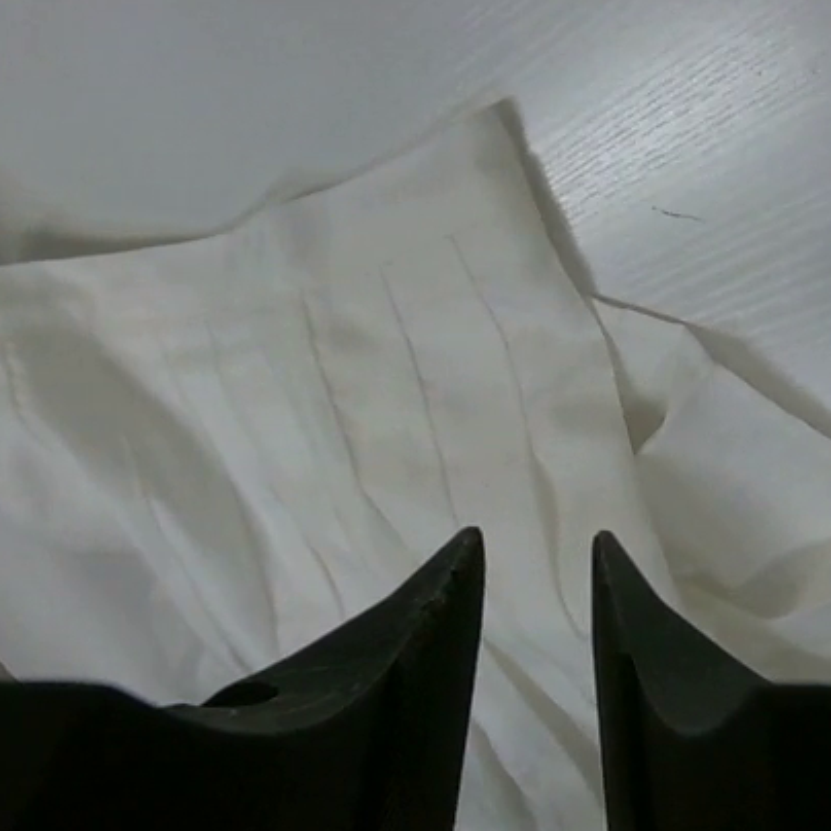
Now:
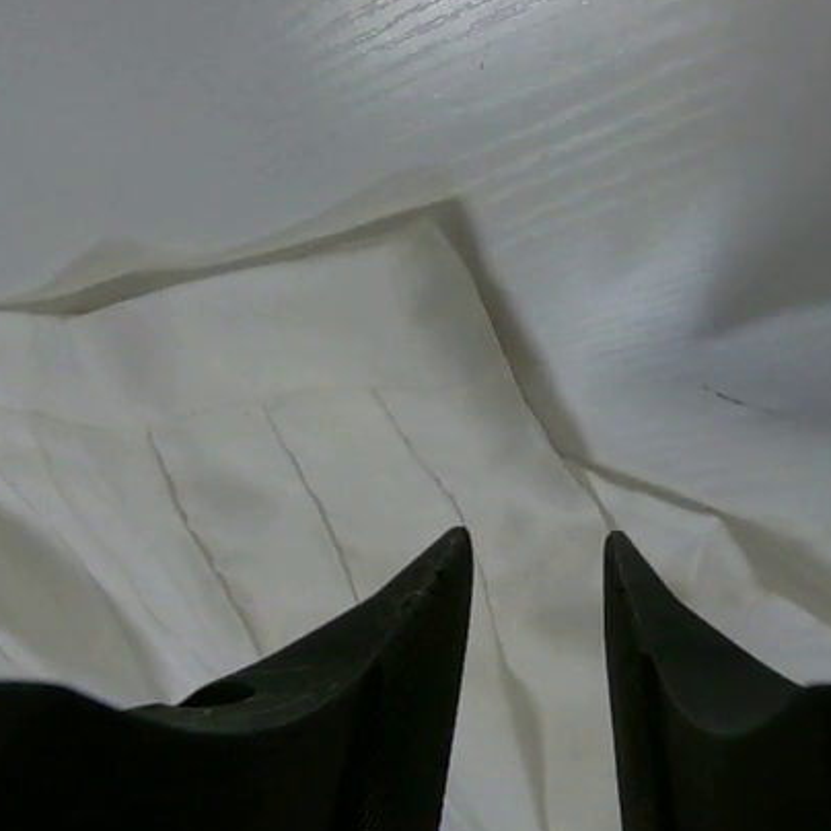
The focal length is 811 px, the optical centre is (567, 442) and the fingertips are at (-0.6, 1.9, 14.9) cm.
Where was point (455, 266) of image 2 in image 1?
[506, 141]
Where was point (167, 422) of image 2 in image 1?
[315, 283]
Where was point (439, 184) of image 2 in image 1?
[496, 86]
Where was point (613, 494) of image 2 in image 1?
[611, 314]
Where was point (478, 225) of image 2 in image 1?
[520, 113]
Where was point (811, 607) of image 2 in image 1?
[753, 384]
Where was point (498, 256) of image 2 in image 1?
[531, 130]
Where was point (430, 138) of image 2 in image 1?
[490, 56]
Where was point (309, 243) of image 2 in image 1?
[415, 142]
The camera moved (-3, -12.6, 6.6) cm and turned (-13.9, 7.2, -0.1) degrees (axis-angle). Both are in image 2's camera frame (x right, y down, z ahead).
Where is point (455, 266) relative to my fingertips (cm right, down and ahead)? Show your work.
Match in image 1: (506, 141)
Lens distortion: small
Corrected for the turn = (506, 141) rotated by (13.9, -7.2, 0.1) degrees = (387, -120)
Disparity in y = -120 - 266 = -386 px
Pixels from centre = -120 - 442 = -562 px
Depth = (focal length * move down - pixels from centre * move ahead) / disparity = (811 * (-12.6) - (-562) * 6.6) / (-386) = (-10218.6 - (-3709.2)) / (-386) = -6509.4 / (-386) = 16.9 cm
Right of the camera = (x - centre x) * depth / focal length = (455 - 567) * 16.9 / 811 = -2.3 cm
Down from the camera = (y - centre y) * depth / focal length = (266 - 442) * 16.9 / 811 = -3.7 cm
From the fingertips = (right, down, depth) - fingertips = (-2.3, -3.7, 16.9) - (-0.6, 1.9, 14.9) = (-1.7, -5.6, 2.0) cm
If I closed now, would that point be between the fingertips? no
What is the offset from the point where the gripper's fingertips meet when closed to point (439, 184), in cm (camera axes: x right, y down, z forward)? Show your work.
Match in image 1: (496, 86)
Lens distortion: small
Corrected for the turn = (496, 86) rotated by (13.9, -7.2, 0.1) degrees = (372, -194)
Disparity in y = -194 - 184 = -378 px
Pixels from centre = -194 - 442 = -636 px
Depth = (focal length * move down - pixels from centre * move ahead) / disparity = (811 * (-12.6) - (-636) * 6.6) / (-378) = (-10218.6 - (-4197.6)) / (-378) = -6021 / (-378) = 15.9 cm
Right of the camera = (x - centre x) * depth / focal length = (439 - 567) * 15.9 / 811 = -2.5 cm
Down from the camera = (y - centre y) * depth / focal length = (184 - 442) * 15.9 / 811 = -5.1 cm
From the fingertips = (right, down, depth) - fingertips = (-2.5, -5.1, 15.9) - (-0.6, 1.9, 14.9) = (-1.9, -7.0, 1.0) cm
If I closed now, would that point be between the fingertips? no
